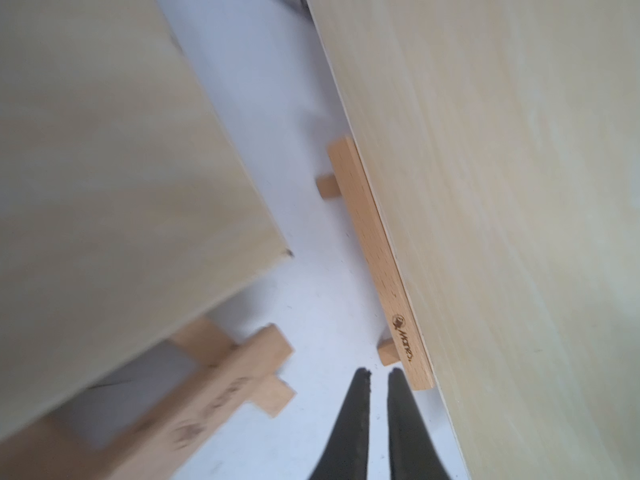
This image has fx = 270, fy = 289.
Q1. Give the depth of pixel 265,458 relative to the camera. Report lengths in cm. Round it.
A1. 18 cm.

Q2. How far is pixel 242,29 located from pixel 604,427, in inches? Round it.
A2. Approximately 15 in.

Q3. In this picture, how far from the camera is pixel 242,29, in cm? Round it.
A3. Estimated at 26 cm.

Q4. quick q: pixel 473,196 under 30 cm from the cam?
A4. yes

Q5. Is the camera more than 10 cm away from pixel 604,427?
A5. yes

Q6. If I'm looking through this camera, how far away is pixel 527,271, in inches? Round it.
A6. About 5 in from the camera.

